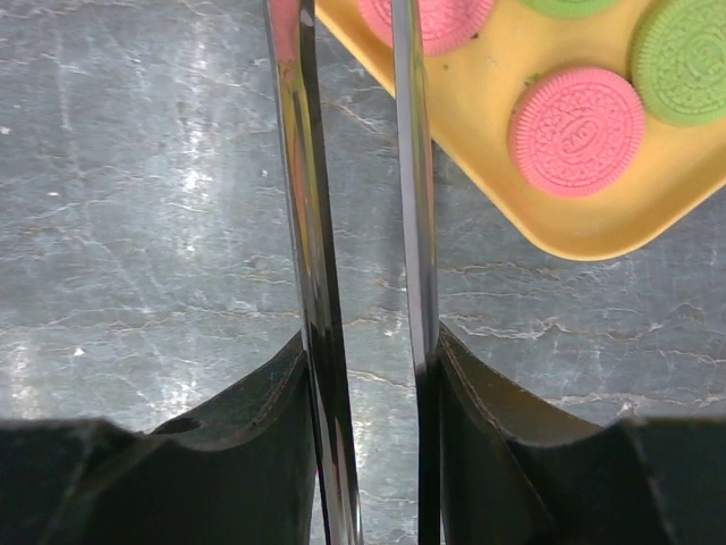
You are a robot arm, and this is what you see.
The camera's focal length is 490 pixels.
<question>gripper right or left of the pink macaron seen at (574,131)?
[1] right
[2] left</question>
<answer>2</answer>
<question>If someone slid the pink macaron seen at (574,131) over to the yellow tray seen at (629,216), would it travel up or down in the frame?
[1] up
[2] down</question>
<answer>2</answer>
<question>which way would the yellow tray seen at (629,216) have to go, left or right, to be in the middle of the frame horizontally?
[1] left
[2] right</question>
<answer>1</answer>
